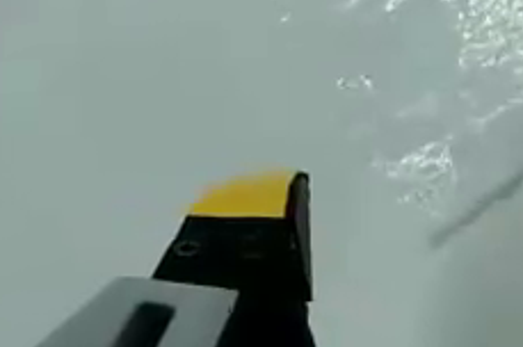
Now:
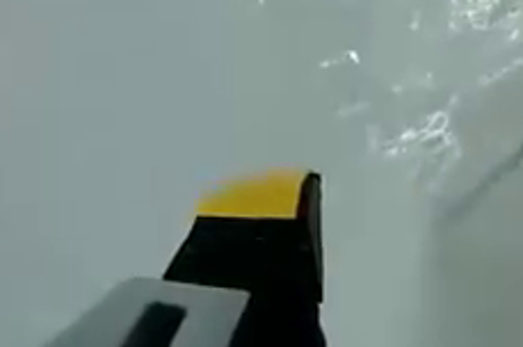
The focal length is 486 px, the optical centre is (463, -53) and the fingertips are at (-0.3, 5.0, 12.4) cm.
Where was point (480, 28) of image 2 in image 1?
[487, 65]
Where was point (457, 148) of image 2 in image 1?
[453, 176]
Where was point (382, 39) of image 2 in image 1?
[394, 68]
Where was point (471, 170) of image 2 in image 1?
[466, 196]
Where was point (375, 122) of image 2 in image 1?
[380, 146]
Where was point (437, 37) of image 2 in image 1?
[446, 70]
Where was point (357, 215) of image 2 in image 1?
[354, 230]
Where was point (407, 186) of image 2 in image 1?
[404, 208]
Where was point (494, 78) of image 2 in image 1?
[497, 112]
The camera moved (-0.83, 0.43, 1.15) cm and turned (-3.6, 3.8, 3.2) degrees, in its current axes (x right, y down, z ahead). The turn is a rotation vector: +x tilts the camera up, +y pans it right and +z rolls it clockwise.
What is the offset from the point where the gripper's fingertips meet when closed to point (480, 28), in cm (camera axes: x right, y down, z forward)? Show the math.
In image 1: (487, 65)
Lens distortion: small
Without the rotation = (487, 65) rotated by (3.6, -3.8, -3.2) degrees = (460, 32)
Parallax in x = 460 - 480 = -20 px
Pixels from centre = 460 - 463 = -3 px
Depth = (focal length × move right - pixels from centre × move ahead) / parallax = (486 × (-0.83) - (-3) × 1.15) / (-20) = (-403.38 - (-3.45)) / (-20) = -399.93 / (-20) = 20.0 cm
Right of the camera = (x - centre x) × depth / focal length = (480 - 463) × 20.0 / 486 = 0.7 cm
Down from the camera = (y - centre y) × depth / focal length = (28 - (-53)) × 20.0 / 486 = 3.3 cm
Offset = (right, down, depth) - fingertips = (0.7, 3.3, 20.0) - (-0.3, 5.0, 12.4) = (1.0, -1.7, 7.6) cm
If I closed now, would that point be between the fingertips? no
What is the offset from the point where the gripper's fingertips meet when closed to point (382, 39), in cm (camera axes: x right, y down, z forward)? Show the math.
In image 1: (394, 68)
Lens distortion: small
Without the rotation = (394, 68) rotated by (3.6, -3.8, -3.2) degrees = (368, 42)
Parallax in x = 368 - 382 = -14 px
Pixels from centre = 368 - 463 = -95 px
Depth = (focal length × move right - pixels from centre × move ahead) / parallax = (486 × (-0.83) - (-95) × 1.15) / (-14) = (-403.38 - (-109.25)) / (-14) = -294.13 / (-14) = 21.0 cm
Right of the camera ≈ -3.6 cm
Down from the camera ≈ 4.1 cm
Offset = (right, down, depth) - fingertips = (-3.6, 4.1, 21.0) - (-0.3, 5.0, 12.4) = (-3.3, -0.9, 8.6) cm
If I closed now, would that point be between the fingertips? no
